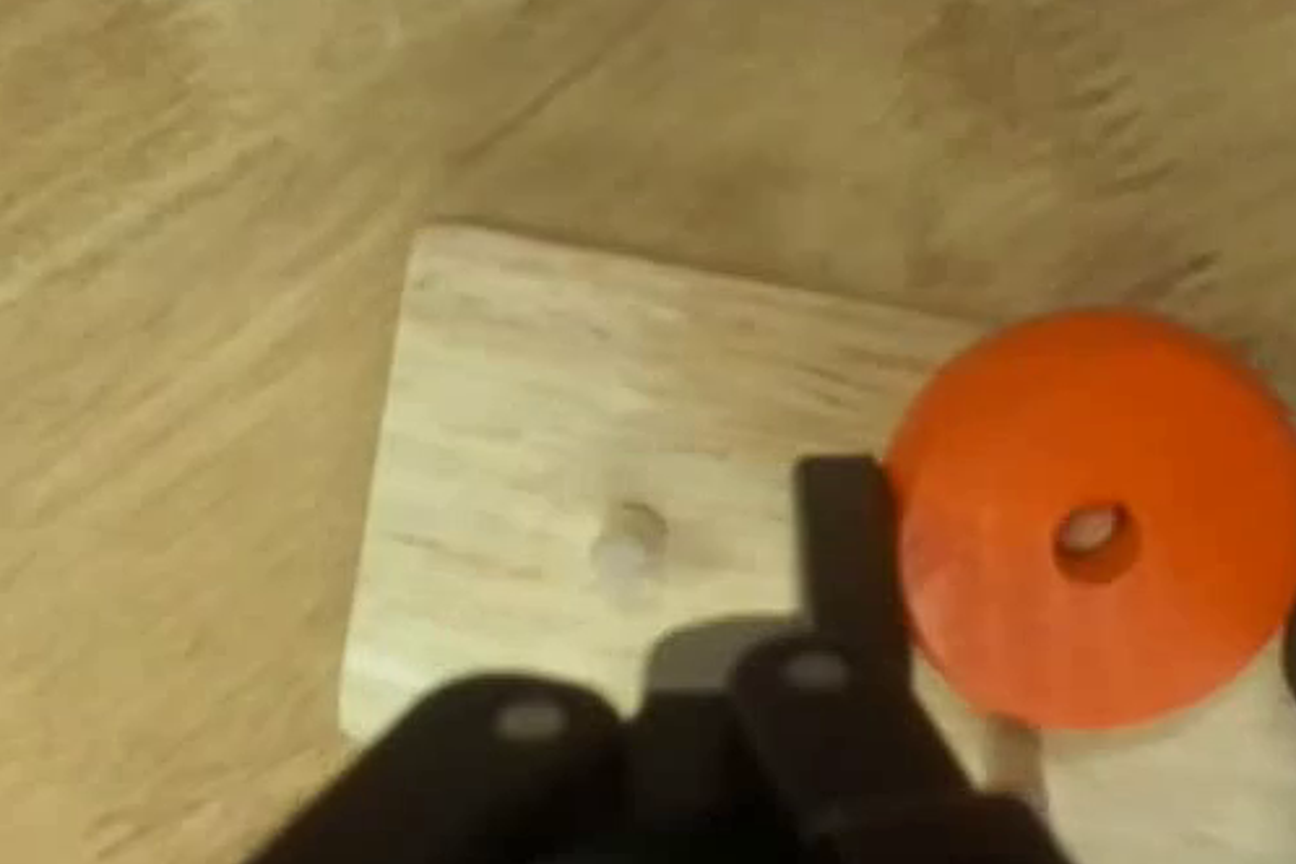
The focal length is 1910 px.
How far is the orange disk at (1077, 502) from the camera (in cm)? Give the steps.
Actual size ~ 3.6 cm
Edges: (970, 343), (1208, 698)
Apparent size = sqrt((1208 - 970)**2 + (698 - 343)**2) = 427 px
Distance = focal length * actual size / apparent size = 1910 * 3.6 / 427 = 16.1 cm
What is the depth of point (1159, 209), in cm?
19.1
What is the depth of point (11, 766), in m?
0.209
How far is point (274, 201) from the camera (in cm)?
20.0
